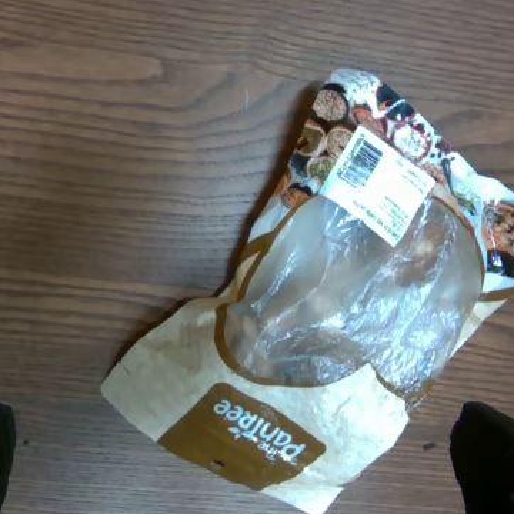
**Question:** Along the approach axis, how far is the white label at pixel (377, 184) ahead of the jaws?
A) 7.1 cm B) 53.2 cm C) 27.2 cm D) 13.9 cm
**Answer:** D

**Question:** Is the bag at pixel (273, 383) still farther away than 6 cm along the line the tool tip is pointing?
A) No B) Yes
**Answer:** B

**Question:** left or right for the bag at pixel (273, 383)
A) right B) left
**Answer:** A

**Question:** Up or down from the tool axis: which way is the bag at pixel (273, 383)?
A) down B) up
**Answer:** A

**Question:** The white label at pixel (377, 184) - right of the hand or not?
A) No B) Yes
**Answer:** B

